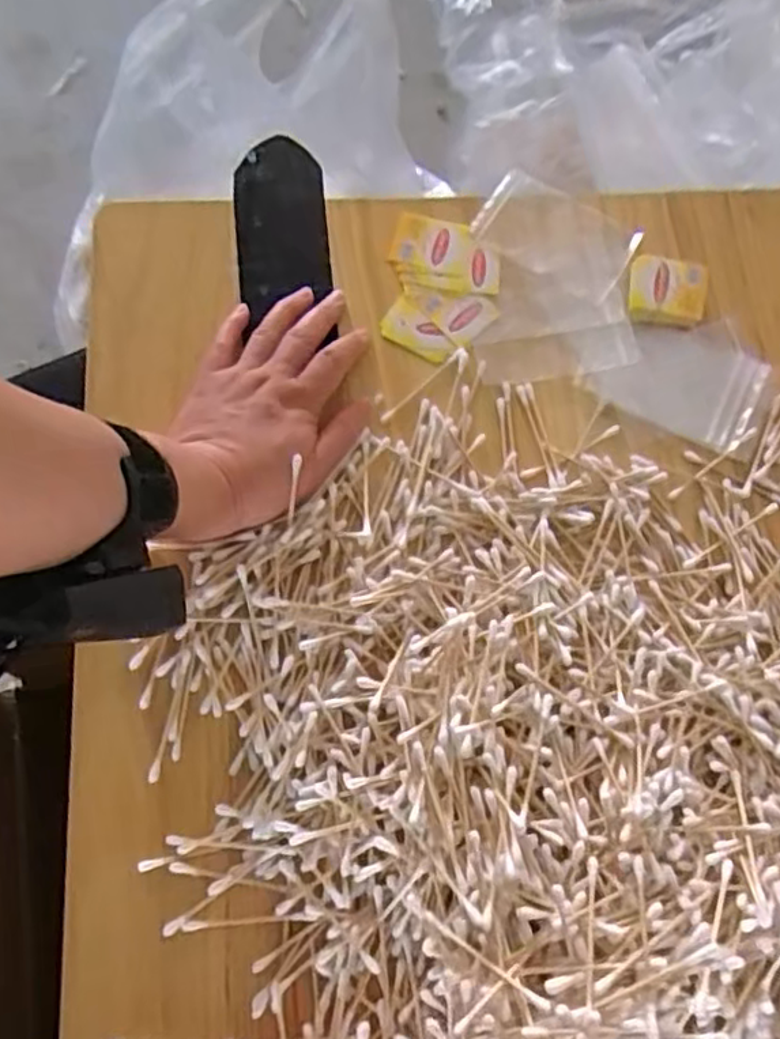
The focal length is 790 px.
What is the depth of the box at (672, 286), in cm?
51.2
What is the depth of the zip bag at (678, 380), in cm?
50.1
